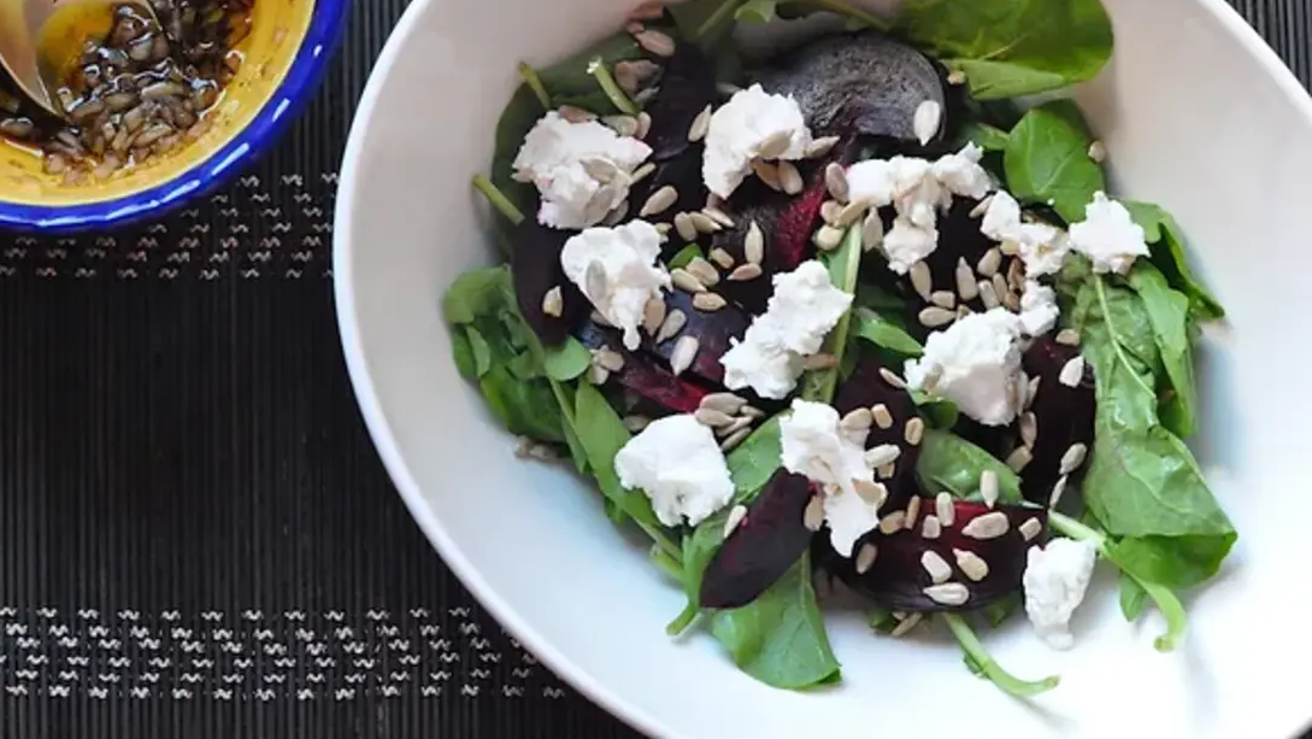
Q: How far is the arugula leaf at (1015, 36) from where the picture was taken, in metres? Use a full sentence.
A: Along the camera's viewing axis, the arugula leaf at (1015, 36) is 0.601 metres out.
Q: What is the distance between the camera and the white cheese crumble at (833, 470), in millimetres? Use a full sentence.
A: In camera coordinates, the white cheese crumble at (833, 470) has a depth of 583 millimetres.
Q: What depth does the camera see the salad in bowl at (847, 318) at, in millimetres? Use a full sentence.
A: Relative to the camera, the salad in bowl at (847, 318) sits at a depth of 592 millimetres.
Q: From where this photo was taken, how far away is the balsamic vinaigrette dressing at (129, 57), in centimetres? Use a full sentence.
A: The balsamic vinaigrette dressing at (129, 57) appears at a camera distance of 62.0 centimetres.
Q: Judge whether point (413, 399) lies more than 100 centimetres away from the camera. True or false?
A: false
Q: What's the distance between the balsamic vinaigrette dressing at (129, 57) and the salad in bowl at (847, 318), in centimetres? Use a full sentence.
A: distance from the balsamic vinaigrette dressing at (129, 57) to the salad in bowl at (847, 318) is roughly 18.4 centimetres
